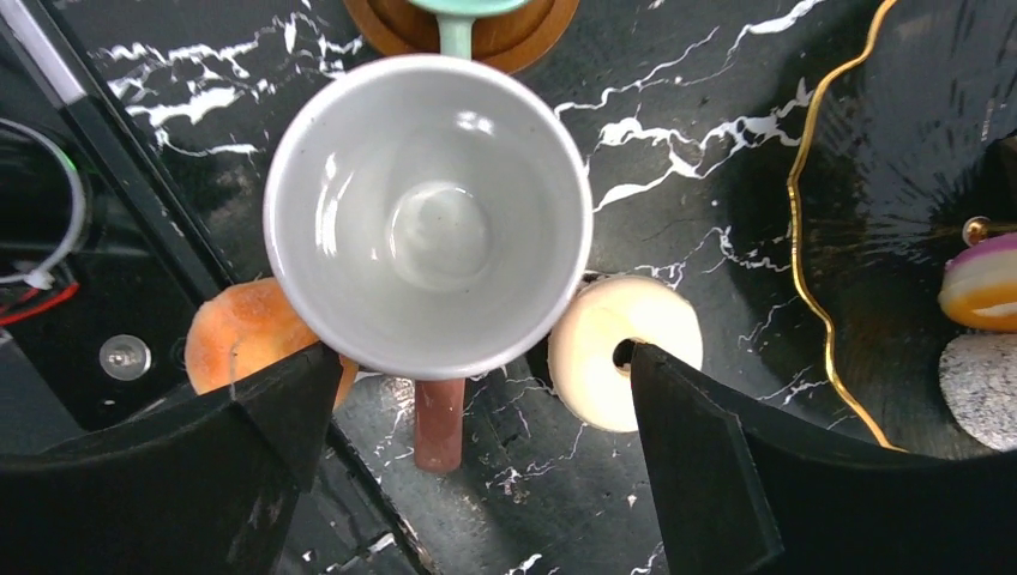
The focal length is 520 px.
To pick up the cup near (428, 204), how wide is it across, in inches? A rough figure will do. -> 3 in
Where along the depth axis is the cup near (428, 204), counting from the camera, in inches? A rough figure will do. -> 6 in
